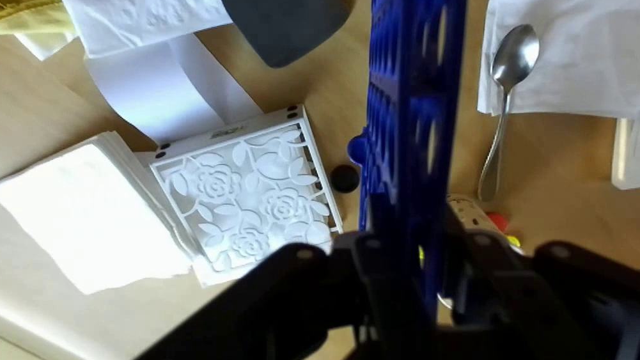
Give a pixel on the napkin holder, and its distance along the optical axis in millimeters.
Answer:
(249, 194), 488 millimeters

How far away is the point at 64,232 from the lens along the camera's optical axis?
0.51 m

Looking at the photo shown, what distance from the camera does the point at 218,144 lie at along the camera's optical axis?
45.1cm

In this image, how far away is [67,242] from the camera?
0.51 meters

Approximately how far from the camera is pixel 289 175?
48.3 cm

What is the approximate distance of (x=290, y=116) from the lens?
1.495 feet

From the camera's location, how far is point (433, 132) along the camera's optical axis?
13.2cm

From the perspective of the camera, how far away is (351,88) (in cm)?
46.8

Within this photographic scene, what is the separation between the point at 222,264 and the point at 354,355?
17.92 inches

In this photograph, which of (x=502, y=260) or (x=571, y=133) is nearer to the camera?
(x=502, y=260)

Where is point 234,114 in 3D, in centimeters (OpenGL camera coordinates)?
(-8.7, 6.7, -47.6)

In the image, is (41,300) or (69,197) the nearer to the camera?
(69,197)

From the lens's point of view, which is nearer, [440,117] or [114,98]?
[440,117]

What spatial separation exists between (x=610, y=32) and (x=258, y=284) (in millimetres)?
452

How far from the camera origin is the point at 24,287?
57.7 centimetres

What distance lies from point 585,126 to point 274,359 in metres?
0.48

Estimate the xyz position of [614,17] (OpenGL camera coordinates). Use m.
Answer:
(0.268, 0.148, -0.421)
